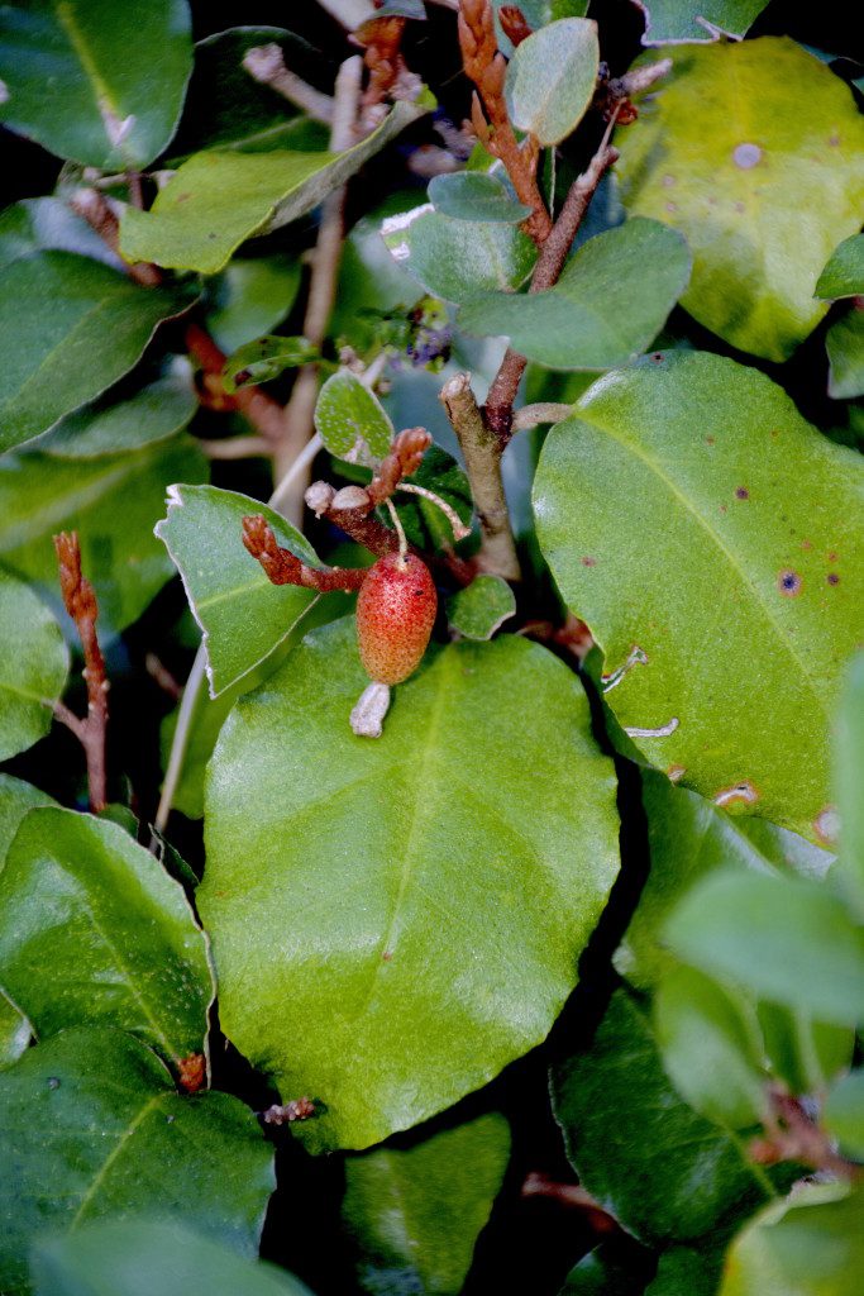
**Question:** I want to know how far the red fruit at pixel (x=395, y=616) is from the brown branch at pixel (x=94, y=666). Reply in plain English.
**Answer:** 2.0 inches

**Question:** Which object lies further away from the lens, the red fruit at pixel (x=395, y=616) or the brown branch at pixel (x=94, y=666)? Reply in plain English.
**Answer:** I think the brown branch.

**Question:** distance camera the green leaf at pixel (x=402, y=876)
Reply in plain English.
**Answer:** It's roughly 6.9 inches from the lens.

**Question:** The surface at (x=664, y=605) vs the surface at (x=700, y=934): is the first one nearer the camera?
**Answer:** No.

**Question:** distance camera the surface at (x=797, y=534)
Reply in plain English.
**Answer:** Roughly 6.8 inches from the viewpoint.

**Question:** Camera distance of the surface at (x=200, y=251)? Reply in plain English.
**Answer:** The camera is 7.0 inches from the surface at (x=200, y=251).

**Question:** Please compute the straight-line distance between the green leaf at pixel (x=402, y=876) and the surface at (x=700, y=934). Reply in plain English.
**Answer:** The distance is about 2.5 inches.

